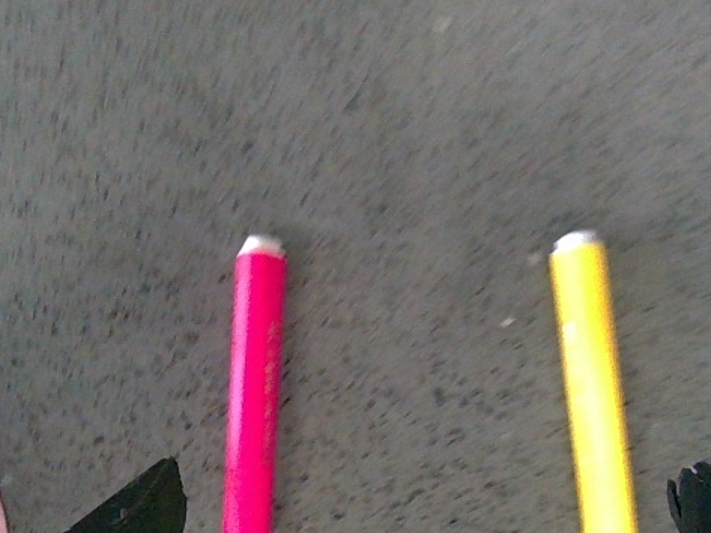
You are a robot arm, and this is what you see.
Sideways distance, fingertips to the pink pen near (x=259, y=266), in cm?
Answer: left 4.4
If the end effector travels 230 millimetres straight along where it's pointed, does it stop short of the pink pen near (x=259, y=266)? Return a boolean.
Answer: false
